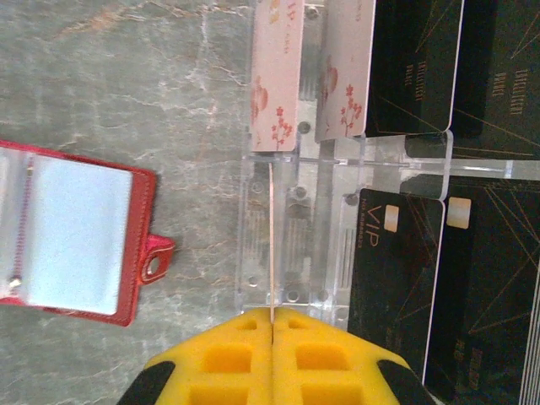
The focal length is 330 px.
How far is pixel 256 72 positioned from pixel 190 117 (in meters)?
0.050

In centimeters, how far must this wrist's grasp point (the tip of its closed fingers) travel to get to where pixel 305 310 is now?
13.3

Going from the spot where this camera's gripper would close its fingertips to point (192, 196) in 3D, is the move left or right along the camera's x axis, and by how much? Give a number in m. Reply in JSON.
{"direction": "left", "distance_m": 0.052}

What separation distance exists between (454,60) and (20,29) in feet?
0.787

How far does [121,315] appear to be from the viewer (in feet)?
0.717

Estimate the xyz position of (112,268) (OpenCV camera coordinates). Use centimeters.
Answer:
(-10.5, 4.5, 21.3)

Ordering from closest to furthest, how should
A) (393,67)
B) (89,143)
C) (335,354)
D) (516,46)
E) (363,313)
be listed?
(335,354) → (516,46) → (393,67) → (363,313) → (89,143)

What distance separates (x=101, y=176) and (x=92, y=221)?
0.030m

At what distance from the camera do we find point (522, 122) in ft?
0.356

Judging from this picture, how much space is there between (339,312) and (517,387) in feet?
0.399

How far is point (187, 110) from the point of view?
20.6cm

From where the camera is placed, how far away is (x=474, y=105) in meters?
0.119

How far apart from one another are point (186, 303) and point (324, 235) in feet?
0.335

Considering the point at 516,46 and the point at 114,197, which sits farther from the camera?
the point at 114,197

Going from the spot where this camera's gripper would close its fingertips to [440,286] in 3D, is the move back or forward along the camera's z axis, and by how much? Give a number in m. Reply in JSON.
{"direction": "forward", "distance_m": 0.034}

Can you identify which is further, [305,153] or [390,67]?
[305,153]

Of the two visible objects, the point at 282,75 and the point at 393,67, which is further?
the point at 282,75

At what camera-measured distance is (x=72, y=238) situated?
21.3cm

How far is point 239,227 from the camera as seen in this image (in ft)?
0.705

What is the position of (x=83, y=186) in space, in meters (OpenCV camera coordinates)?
(-0.120, -0.008, 0.208)

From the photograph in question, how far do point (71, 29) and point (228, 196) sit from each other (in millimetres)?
140

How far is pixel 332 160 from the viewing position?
0.686ft

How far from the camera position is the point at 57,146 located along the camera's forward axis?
20.7 cm

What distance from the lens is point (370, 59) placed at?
0.454 feet

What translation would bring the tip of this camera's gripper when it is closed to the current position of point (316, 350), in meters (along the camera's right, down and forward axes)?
(0.009, -0.002, -0.022)

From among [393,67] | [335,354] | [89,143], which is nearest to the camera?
[335,354]

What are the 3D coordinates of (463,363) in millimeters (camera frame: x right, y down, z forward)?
(69, 59, 118)
